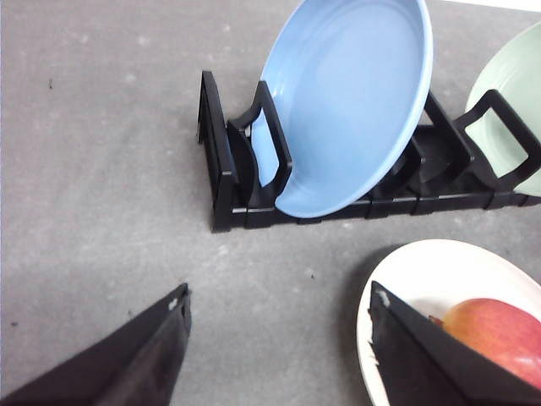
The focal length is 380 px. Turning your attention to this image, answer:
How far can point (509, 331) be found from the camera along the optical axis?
251 millimetres

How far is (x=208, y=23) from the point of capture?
20.75 inches

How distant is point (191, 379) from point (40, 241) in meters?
0.157

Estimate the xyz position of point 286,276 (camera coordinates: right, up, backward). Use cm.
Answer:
(0.5, -6.3, -32.7)

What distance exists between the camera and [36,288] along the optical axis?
0.904ft

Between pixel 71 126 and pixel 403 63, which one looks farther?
pixel 71 126

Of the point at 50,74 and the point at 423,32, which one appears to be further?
the point at 50,74

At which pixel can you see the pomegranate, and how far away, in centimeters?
(499,338), 24.8 centimeters

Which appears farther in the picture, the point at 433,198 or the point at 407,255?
the point at 433,198

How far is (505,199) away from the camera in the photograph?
0.420 m

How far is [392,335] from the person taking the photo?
0.336ft

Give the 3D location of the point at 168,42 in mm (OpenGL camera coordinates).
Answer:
(-140, 199, -480)

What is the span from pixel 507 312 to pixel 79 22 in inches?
21.01

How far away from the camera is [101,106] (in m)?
0.393

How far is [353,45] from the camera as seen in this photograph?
12.70 inches

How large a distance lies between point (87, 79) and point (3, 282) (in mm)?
232

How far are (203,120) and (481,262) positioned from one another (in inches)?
11.55

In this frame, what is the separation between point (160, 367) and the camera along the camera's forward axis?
9.6cm
